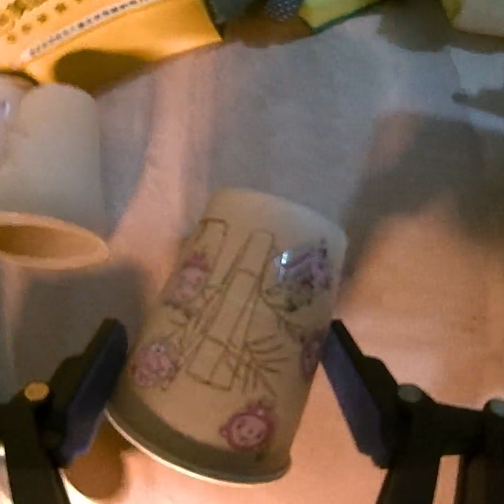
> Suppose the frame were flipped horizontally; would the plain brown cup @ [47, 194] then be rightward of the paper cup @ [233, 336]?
yes
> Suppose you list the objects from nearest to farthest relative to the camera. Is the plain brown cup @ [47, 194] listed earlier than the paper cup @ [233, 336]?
no
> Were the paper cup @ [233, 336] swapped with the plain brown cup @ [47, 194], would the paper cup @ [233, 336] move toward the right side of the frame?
no
